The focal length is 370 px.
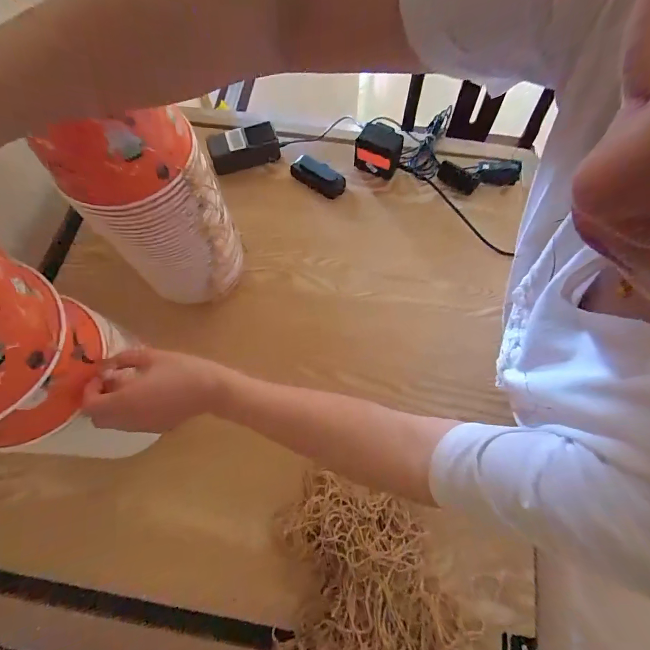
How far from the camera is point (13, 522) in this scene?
0.501 m

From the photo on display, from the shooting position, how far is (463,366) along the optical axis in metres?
0.586

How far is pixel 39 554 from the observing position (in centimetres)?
48.3

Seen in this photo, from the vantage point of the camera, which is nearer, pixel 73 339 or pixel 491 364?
pixel 73 339

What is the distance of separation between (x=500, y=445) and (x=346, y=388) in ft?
1.044

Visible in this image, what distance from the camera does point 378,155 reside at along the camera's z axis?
68.1 centimetres

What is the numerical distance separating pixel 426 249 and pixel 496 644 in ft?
1.865

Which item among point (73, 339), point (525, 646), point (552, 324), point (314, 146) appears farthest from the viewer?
point (314, 146)

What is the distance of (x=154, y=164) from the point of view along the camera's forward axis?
38.1cm

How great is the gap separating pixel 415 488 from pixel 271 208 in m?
0.543

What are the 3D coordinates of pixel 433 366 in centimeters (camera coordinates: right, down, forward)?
(17.3, 6.5, 59.5)

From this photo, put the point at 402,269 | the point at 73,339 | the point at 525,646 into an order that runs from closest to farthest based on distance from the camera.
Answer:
the point at 73,339 < the point at 525,646 < the point at 402,269

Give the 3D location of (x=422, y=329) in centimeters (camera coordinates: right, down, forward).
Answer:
(16.2, 0.8, 62.2)

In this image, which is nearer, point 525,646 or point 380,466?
point 380,466

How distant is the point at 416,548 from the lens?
47.7 cm

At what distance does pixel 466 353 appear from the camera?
0.595 meters

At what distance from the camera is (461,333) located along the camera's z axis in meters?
0.609

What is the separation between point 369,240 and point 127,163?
41.2 centimetres

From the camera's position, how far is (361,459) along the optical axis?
0.371 metres

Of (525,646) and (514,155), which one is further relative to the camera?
(514,155)

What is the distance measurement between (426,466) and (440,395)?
22.9 centimetres

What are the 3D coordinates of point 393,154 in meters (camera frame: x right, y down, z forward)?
(0.124, -0.312, 0.680)

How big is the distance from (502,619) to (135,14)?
0.693 metres
